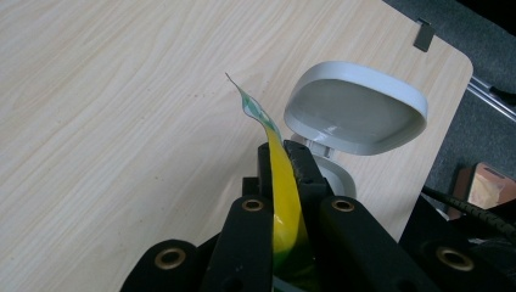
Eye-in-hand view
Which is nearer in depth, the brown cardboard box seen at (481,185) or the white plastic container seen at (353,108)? The white plastic container.
